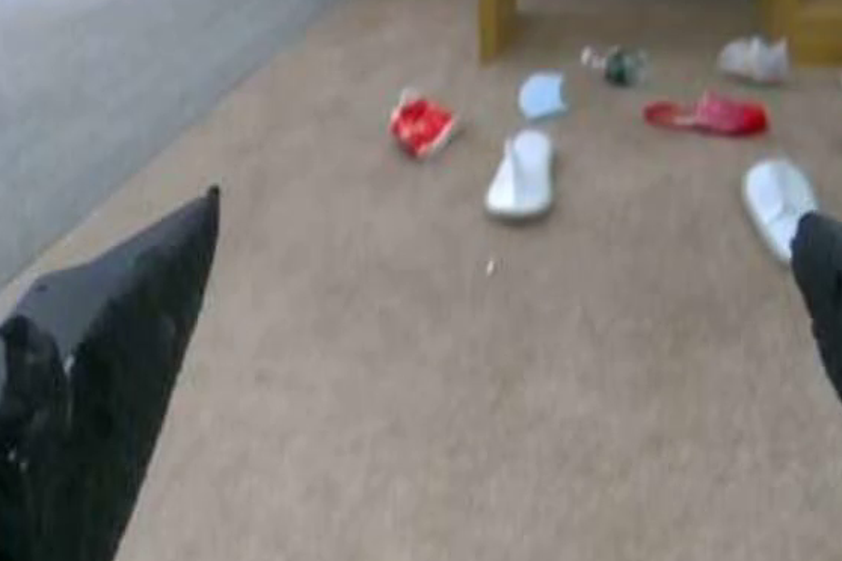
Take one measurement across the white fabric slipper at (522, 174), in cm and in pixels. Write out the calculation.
Actual span: about 9.0 cm
Edges: (496, 174), (552, 176)
Span in the image = sqrt((552 - 496)^2 + (176 - 174)^2) = 56 px
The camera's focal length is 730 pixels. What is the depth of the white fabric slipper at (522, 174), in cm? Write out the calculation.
Depth = focal length * actual span / span in the image = 730 * 9.0 / 56 = 117.3 cm
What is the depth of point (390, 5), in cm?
215.2
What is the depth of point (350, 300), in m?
0.996
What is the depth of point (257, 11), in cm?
222.7
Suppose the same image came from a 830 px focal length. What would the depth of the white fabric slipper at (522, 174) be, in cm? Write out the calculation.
Depth = focal length * actual span / span in the image = 830 * 9.0 / 56 = 133.4 cm
